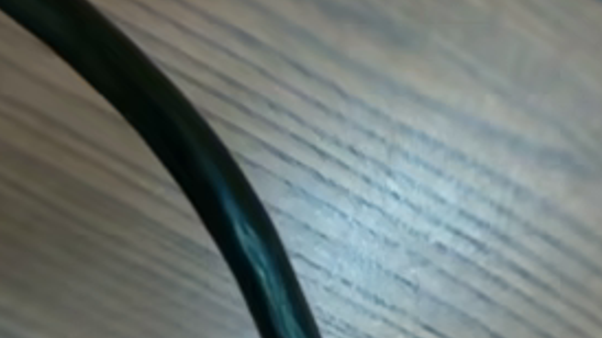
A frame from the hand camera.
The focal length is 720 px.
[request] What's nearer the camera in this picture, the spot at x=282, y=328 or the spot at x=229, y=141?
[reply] spot at x=282, y=328
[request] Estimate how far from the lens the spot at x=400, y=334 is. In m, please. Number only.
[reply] 0.216
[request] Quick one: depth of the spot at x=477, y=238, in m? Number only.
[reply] 0.219
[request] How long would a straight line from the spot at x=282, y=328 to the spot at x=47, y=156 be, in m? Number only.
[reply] 0.139
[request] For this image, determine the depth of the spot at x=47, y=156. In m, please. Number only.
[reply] 0.195
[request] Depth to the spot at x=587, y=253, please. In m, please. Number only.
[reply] 0.226
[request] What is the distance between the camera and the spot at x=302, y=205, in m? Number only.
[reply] 0.208
